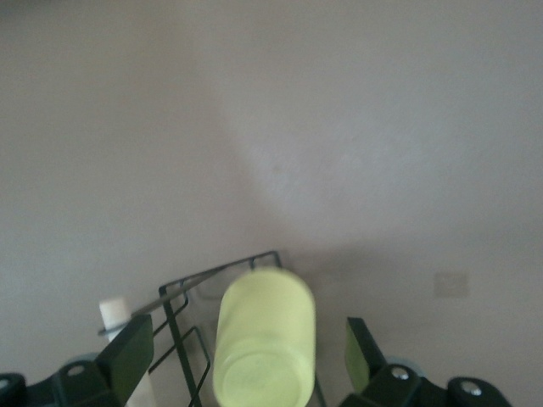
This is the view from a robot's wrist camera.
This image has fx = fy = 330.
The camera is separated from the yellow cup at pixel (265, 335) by 16.5 centimeters.
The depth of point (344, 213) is 32.4 centimeters.
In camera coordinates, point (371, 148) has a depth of 32.1 centimeters.
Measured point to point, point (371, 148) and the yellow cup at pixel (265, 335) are 22.1 centimeters apart.
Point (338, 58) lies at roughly 32.7 centimeters from the camera.
